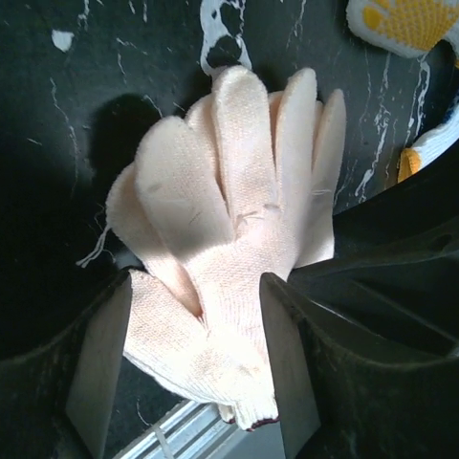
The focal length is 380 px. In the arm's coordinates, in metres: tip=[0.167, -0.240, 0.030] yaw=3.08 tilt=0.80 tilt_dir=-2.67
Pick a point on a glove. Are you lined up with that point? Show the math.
Glove: pixel (208, 207)
Spot straight below the gripper: (182, 271)
Gap right in the picture ≈ 0.011 m
Gap up in the picture ≈ 0.026 m
Picture right, in the arm's axes = (cos(yaw), sin(yaw)) = (cos(3.08), sin(3.08)) = (-0.998, 0.062)
Picture up, in the arm's axes = (-sin(yaw), cos(yaw)) = (-0.062, -0.998)
Move = gap right × picture right + gap up × picture up = 0.011 × (-0.998, 0.062) + 0.026 × (-0.062, -0.998) = (-0.013, -0.025) m
New position = tip + move = (0.167, -0.240) + (-0.013, -0.025) = (0.154, -0.265) m
Distance to move = √((-0.013)² + (-0.025)²) = 0.028 m
Lined up (within 0.02 m)? 0.028 ≥ 0.02, so no
